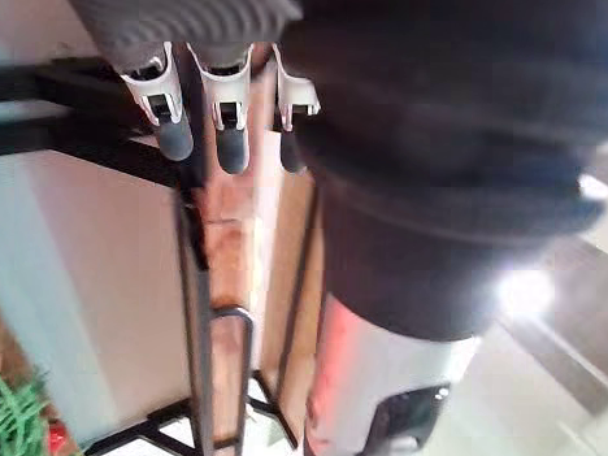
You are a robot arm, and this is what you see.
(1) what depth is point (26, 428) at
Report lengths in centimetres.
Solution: The depth is 52.0 cm.
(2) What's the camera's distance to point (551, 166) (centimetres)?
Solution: Estimated at 5.9 cm.
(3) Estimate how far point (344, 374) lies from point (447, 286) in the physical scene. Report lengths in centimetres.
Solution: They're about 3.0 cm apart.
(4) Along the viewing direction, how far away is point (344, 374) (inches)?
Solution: The camera is 3.2 in from point (344, 374).
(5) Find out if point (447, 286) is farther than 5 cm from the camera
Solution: yes
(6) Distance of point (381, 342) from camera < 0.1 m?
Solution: yes
